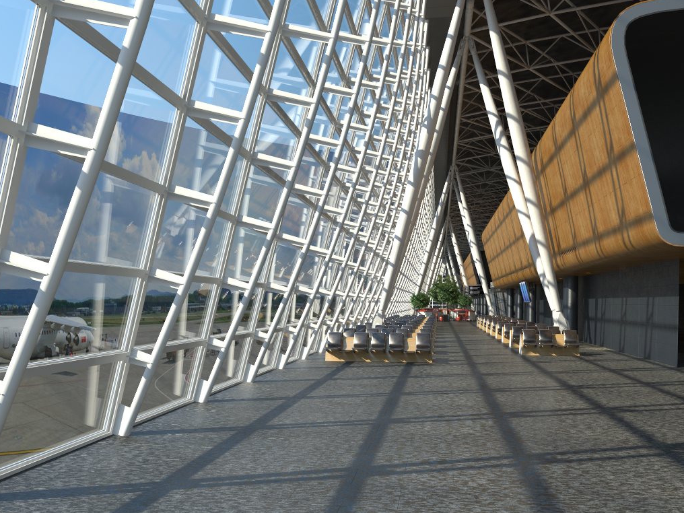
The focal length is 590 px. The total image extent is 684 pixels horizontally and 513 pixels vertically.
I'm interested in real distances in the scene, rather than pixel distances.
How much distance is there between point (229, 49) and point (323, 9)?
4.81 m

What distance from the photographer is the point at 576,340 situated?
19953 mm

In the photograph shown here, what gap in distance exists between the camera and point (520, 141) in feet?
77.7

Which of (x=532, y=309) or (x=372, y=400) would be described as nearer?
(x=372, y=400)

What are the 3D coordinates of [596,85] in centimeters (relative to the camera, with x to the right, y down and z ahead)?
(627, -418, 1517)

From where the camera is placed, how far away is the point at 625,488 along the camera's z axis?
5.53 metres

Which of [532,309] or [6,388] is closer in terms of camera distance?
[6,388]

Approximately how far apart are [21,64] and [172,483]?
3.98 meters

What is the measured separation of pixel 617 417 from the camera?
911 cm

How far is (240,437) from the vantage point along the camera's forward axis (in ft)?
25.0

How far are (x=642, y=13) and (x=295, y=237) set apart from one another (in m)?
9.15

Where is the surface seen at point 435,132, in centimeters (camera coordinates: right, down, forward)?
(437, -569, 2840)

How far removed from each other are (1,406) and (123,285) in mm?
2598

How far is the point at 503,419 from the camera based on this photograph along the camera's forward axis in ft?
29.1

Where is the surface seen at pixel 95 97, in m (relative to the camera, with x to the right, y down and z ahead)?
(-2.49, -1.59, 6.20)

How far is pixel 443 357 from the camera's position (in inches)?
749

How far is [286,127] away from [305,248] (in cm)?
253

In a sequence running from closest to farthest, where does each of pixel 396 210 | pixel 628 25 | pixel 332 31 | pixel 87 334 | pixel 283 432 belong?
1. pixel 87 334
2. pixel 283 432
3. pixel 332 31
4. pixel 628 25
5. pixel 396 210

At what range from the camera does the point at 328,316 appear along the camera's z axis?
878 inches

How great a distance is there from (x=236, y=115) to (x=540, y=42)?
1337 inches

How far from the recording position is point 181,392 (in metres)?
10.0

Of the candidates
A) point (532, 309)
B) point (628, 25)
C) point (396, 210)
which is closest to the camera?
point (628, 25)

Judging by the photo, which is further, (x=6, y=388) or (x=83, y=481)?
(x=83, y=481)
